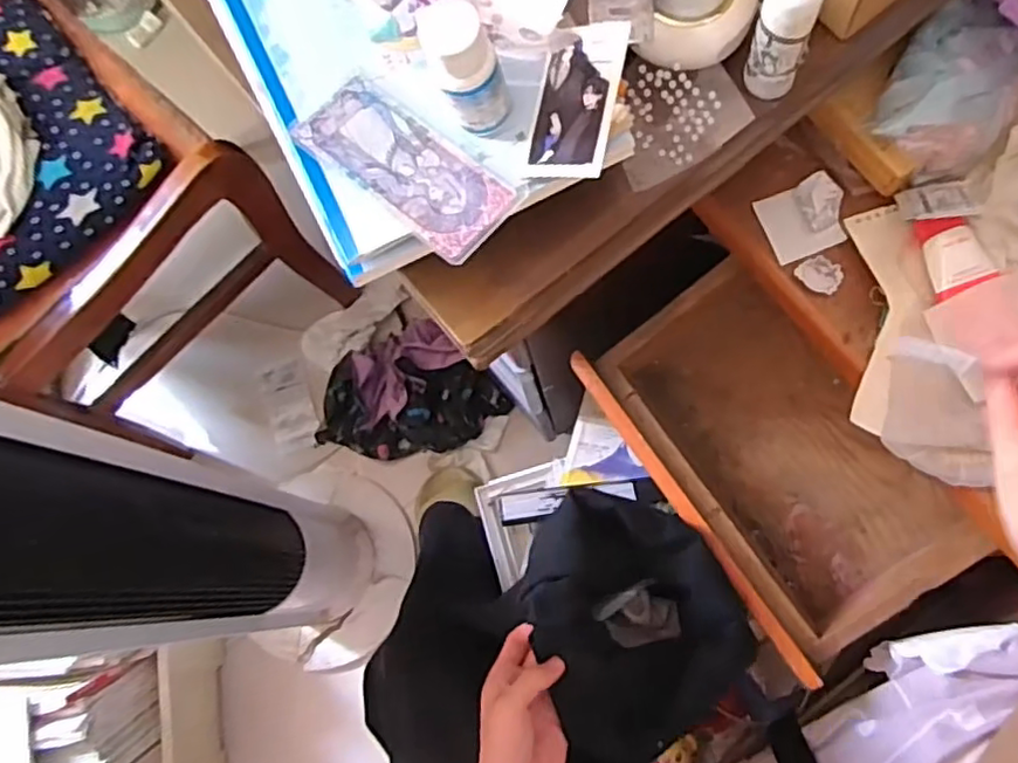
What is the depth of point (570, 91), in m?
0.380
